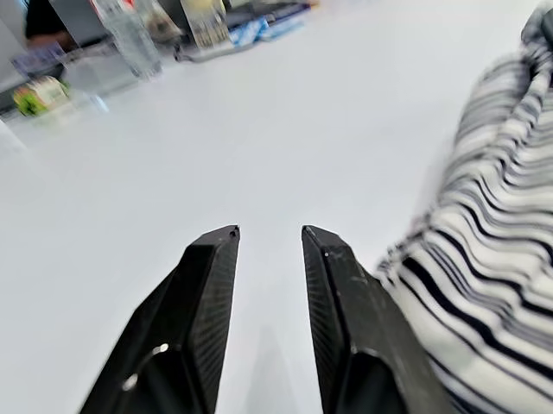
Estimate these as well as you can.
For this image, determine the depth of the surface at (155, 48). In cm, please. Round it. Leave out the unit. 52
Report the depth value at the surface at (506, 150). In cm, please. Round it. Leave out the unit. 15
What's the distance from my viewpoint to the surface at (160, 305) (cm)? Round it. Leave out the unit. 6
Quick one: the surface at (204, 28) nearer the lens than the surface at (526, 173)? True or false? False.
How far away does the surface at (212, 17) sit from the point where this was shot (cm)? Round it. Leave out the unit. 57
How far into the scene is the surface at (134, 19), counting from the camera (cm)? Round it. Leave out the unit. 48
